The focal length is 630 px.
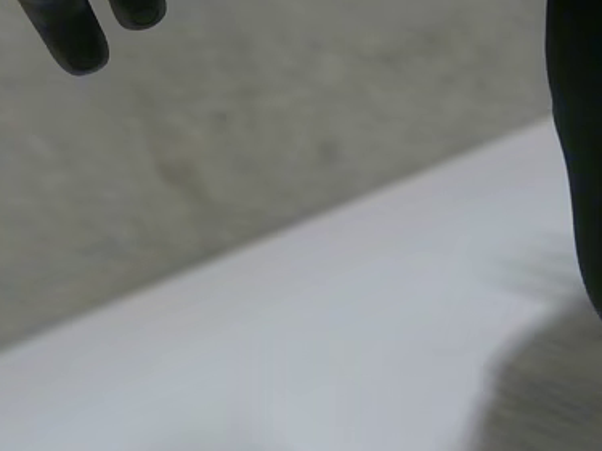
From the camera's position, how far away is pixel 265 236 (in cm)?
75.7

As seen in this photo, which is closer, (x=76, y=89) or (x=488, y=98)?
(x=76, y=89)

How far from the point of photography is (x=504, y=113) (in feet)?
2.93

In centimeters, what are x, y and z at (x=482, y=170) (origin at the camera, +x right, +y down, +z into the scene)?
(22.9, -6.9, 78.4)

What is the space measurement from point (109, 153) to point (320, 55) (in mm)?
271

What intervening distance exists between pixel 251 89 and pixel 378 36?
0.18m

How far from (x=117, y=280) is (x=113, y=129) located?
0.531ft

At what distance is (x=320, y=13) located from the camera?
0.74 m

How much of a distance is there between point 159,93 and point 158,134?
0.140ft

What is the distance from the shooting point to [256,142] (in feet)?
2.41

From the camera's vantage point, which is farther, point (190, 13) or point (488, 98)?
point (488, 98)

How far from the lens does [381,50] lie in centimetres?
78.8

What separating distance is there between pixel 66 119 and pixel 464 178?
461mm

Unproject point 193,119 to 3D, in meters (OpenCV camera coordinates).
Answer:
(-0.118, -0.117, 0.700)

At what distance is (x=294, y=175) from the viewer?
2.504 feet

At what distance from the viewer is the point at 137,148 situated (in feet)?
2.23

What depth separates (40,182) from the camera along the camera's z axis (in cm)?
64.3

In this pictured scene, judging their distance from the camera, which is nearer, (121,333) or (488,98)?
(121,333)

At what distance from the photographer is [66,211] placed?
2.159 feet

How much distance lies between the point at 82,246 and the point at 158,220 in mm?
83

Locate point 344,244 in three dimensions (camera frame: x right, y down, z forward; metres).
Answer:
(0.046, 0.020, 0.663)
